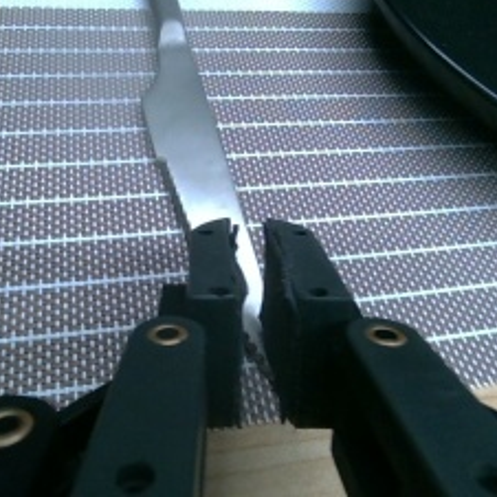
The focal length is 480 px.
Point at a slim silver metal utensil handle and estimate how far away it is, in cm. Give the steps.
Pixel: (177, 111)
Edge pixels: (165, 172), (222, 154)
Apparent size = √((222 − 165)² + (172 − 154)²) = 60 px
Actual size ≈ 1.9 cm
Distance from the camera = focal length × actual size ÷ apparent size = 480 × 1.9 ÷ 60 = 15.2 cm
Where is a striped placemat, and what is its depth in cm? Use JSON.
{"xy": [484, 253], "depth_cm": 13.7}
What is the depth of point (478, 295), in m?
0.129
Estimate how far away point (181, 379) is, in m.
0.063
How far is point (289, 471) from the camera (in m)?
0.100
